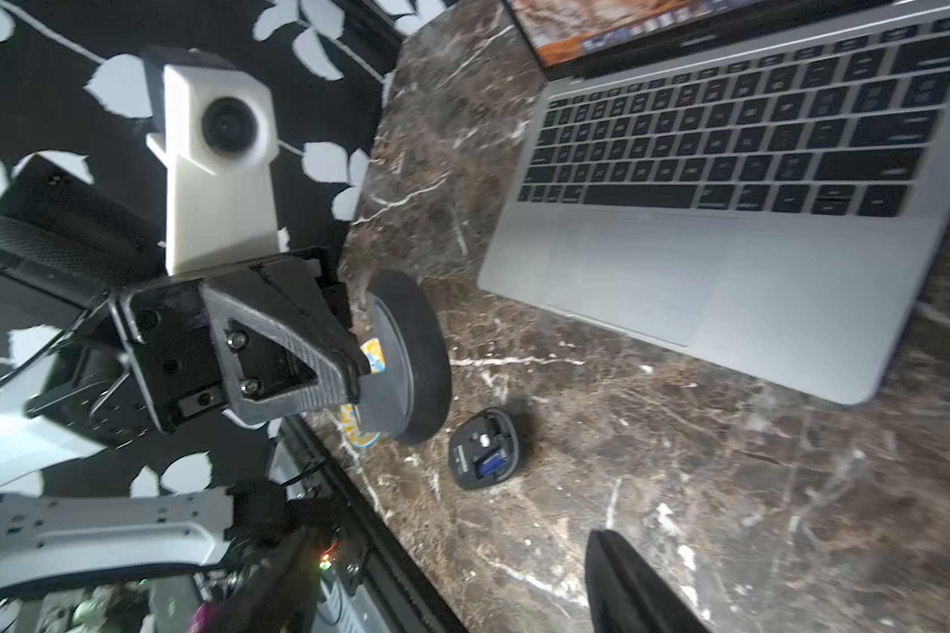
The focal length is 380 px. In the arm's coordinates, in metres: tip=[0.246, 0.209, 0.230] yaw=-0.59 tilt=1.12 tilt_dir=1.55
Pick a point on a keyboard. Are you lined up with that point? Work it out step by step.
Keyboard: pixel (801, 130)
Where the gripper would land if lowered straight down: (723, 520)
Gap right in the picture ≈ 0.094 m
Gap up in the picture ≈ 0.210 m
Picture right, in the arm's axes = (cos(yaw), sin(yaw)) = (cos(-0.59), sin(-0.59)) = (0.831, -0.556)
Picture up, in the arm's axes = (-sin(yaw), cos(yaw)) = (0.556, 0.831)
Move = gap right * picture right + gap up * picture up = 0.094 * (0.831, -0.556) + 0.210 * (0.556, 0.831) = (0.195, 0.122) m
Target = tip + move = (0.246, 0.209) + (0.195, 0.122) = (0.441, 0.331) m
Length of the move = sqrt(0.195^2 + 0.122^2) = 0.230 m
Lined up (within 0.02 m)? 0.230 >= 0.02, so no
